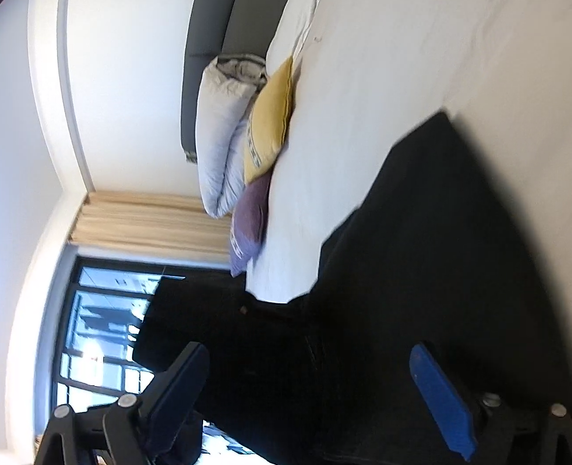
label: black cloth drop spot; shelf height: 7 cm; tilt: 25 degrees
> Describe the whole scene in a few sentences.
A rumpled piece of black fabric lies on a broad, pale surface, with parts of a dark gripper with blue pieces at the bottom edge. Beyond it are several pillows, including a yellow one and a purple one. A bright window with dark frames is at the lower left, and the view is tilted.
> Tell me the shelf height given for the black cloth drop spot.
The shelf height given is 7 cm.
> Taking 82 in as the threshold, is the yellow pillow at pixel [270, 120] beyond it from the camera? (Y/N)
N
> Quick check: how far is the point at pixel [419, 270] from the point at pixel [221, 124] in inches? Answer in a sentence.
The distance of the point at pixel [419, 270] from the point at pixel [221, 124] is about 55 in.
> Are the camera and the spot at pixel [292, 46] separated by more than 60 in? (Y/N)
N
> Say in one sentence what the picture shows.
The picture shows black fabric on a pale surface in front of a gripper, with pillows and a bright window in the background.
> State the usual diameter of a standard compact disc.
A standard compact disc is 12 centimeters in diameter.
